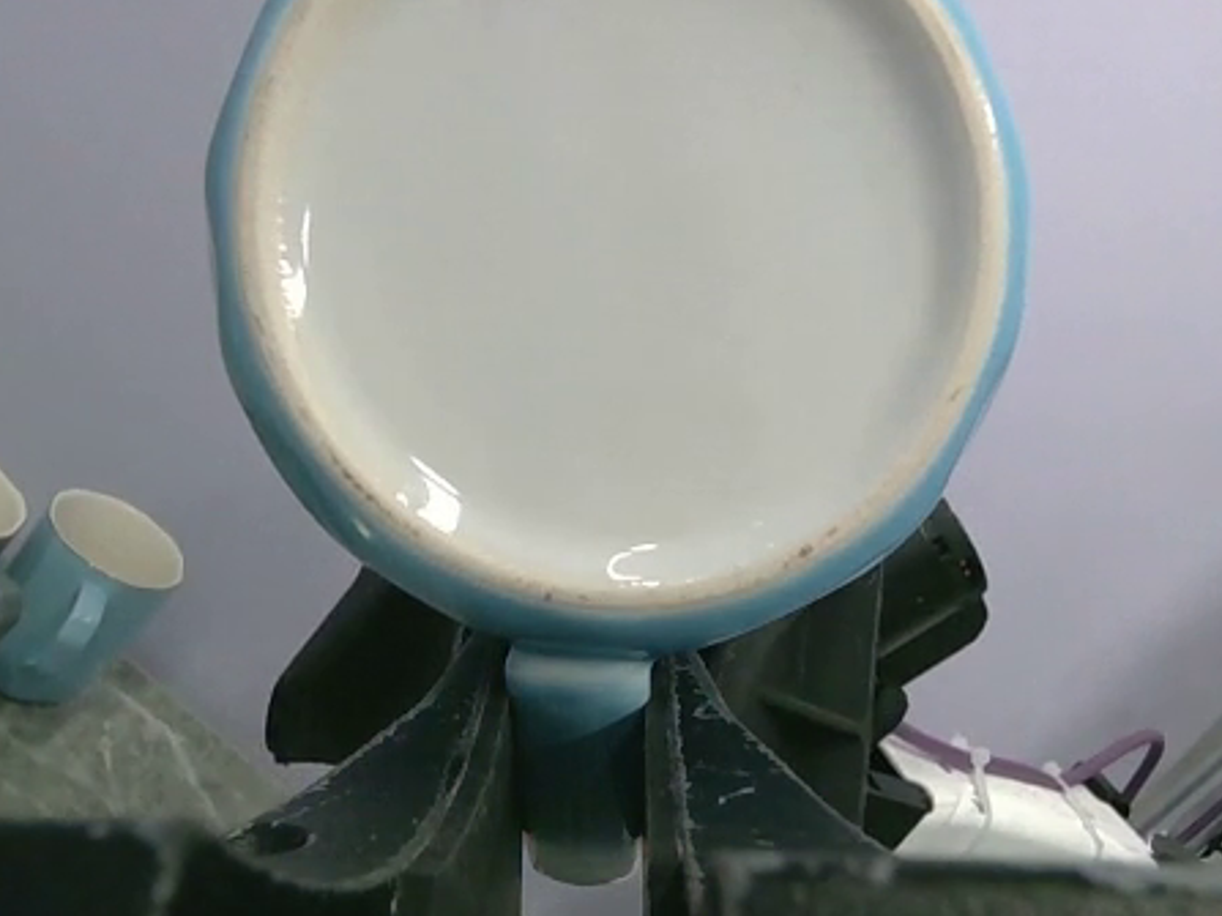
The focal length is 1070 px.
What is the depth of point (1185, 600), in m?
0.749
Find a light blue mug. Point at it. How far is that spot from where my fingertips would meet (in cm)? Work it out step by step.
Where the fingertips would meet: at (596, 645), depth ~ 14.9 cm
Light blue mug: at (616, 181), depth ~ 9.6 cm
Forward = object depth - fingertip depth = 9.6 - 14.9 = -5.3 cm
Right of the fingertips ~ 0.4 cm
Down from the fingertips ~ -4.8 cm
Straight-line distance = sqrt(forward**2 + right**2 + down**2) = sqrt((-5.3)**2 + 0.4**2 + (-4.8)**2) = 7.2 cm
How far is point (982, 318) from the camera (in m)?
0.096
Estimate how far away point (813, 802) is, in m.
0.086
